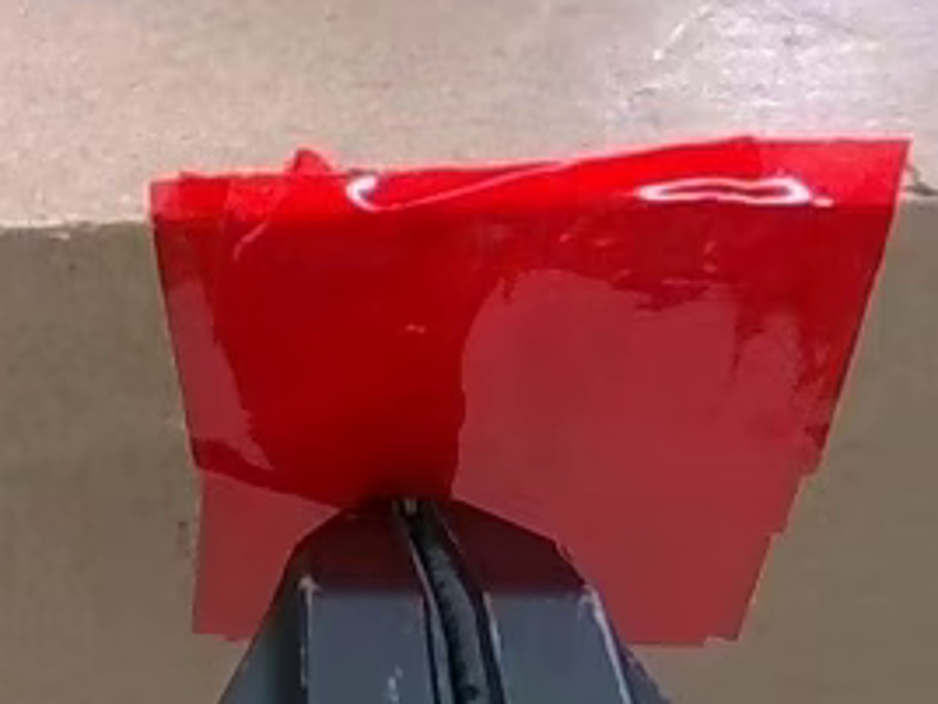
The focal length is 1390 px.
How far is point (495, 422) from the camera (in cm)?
9.6
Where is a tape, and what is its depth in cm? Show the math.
Position in the image: (586, 348)
Endpoints: (183, 392), (838, 392)
Size in the image = 838 - 183 = 655 px
True size ≈ 4.6 cm
Distance from the camera = focal length · true size / size in the image = 1390 · 4.6 / 655 = 9.8 cm
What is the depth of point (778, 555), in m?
0.11
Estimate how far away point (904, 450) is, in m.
0.10
